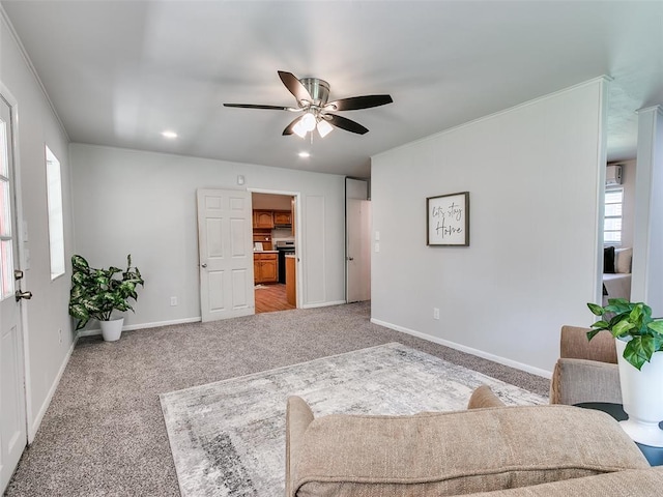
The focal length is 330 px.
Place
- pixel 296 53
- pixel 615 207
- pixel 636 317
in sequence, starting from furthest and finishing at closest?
pixel 615 207 → pixel 296 53 → pixel 636 317

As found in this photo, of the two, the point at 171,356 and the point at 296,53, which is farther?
the point at 171,356

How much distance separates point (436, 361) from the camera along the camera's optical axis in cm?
314

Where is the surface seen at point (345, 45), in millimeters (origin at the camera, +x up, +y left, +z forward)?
(1240, -85, 1982)

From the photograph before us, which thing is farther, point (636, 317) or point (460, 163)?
point (460, 163)

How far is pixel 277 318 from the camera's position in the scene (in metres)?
4.97

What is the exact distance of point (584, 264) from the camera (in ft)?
8.36

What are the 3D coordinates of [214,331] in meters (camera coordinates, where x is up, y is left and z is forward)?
(-1.10, 1.53, 4.28)

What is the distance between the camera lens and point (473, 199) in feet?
11.0

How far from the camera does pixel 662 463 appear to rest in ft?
3.14

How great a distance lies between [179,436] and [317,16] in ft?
8.34

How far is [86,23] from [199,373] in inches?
105

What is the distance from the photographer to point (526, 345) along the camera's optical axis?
2934mm

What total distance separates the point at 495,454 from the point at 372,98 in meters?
2.17

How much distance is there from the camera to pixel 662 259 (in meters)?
3.30

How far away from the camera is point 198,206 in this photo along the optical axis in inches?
184

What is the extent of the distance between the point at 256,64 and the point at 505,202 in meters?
2.46

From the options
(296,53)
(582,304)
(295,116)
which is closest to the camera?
(296,53)

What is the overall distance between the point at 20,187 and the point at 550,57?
340 cm

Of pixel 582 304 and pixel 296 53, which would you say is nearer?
pixel 296 53

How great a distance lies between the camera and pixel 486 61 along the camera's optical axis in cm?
219

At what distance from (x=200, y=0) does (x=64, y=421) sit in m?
2.69

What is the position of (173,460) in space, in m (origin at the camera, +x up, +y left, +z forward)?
(-1.15, 0.86, 1.77)
